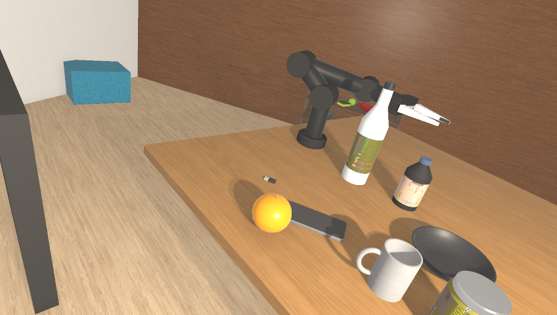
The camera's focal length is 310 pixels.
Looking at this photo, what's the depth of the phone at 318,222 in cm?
69.8 centimeters

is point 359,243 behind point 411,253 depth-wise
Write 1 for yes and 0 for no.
1

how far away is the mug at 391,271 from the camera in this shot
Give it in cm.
52.8 centimeters

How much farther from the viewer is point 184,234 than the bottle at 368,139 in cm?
102.2 centimeters

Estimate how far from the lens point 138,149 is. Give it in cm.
259.4 centimeters

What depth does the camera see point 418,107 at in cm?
101.2 centimeters

